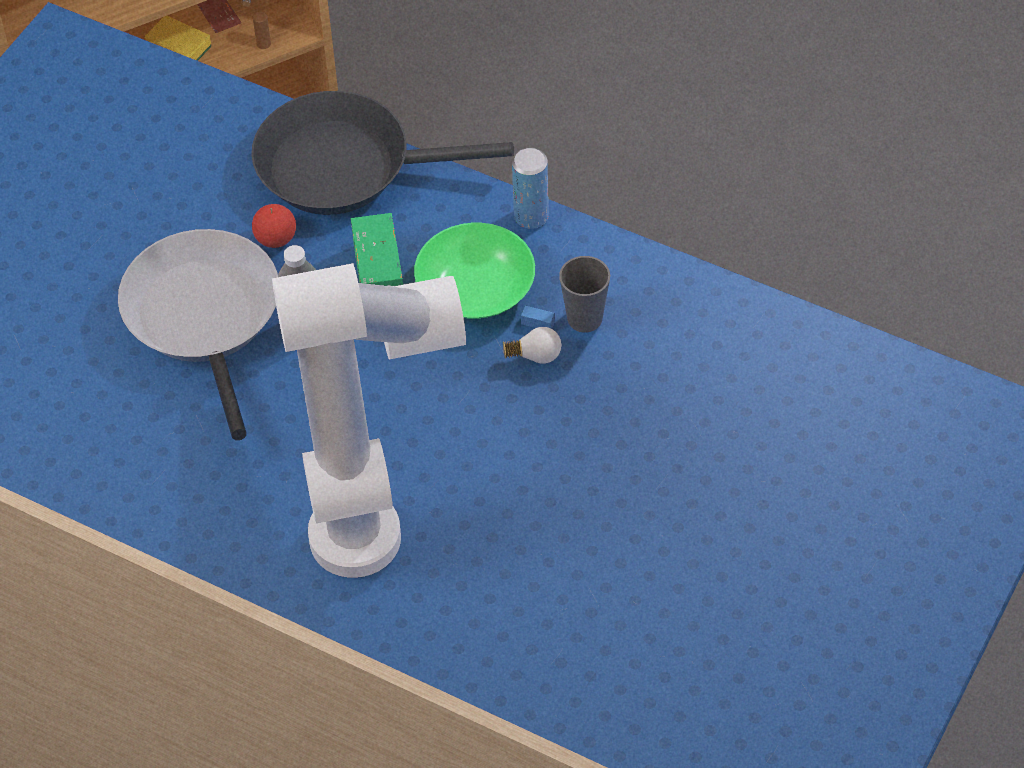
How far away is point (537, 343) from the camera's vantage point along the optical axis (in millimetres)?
3793

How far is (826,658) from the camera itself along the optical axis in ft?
11.58

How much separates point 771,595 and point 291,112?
1.12 m

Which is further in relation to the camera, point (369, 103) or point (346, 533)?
point (369, 103)

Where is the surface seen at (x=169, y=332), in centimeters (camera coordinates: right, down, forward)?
(-50.9, -7.7, 387.8)

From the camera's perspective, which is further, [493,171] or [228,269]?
[493,171]

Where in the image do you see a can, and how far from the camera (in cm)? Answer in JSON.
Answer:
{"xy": [530, 188], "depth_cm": 390.0}

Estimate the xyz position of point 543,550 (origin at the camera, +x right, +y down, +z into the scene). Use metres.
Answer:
(0.044, 0.232, 3.641)

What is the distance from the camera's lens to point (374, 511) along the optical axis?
3.53 m

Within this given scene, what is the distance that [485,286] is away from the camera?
391.4cm

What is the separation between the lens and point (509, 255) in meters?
3.93

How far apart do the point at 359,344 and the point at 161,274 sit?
0.33 meters

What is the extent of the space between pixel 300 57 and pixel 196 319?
1313 mm

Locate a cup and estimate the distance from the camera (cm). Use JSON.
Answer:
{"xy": [584, 291], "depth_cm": 386.8}

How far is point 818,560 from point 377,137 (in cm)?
101.4

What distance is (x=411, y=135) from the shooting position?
5330 millimetres

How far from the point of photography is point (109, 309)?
391.1 cm

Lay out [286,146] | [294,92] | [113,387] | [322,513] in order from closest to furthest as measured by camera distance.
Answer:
[322,513] < [113,387] < [286,146] < [294,92]

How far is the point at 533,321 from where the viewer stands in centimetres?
385.8
